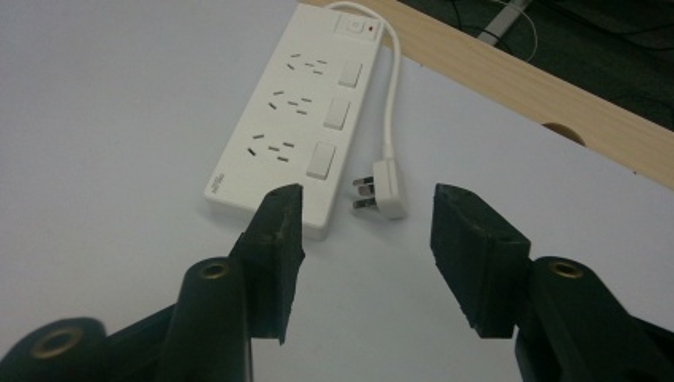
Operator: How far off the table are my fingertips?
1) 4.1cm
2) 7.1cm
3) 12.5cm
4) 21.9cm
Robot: 3) 12.5cm
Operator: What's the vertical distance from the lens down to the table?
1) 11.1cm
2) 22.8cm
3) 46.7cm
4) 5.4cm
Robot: 2) 22.8cm
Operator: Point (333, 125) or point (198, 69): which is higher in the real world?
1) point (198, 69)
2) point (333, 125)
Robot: 2) point (333, 125)
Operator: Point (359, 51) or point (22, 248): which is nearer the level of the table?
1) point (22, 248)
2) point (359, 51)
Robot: 1) point (22, 248)
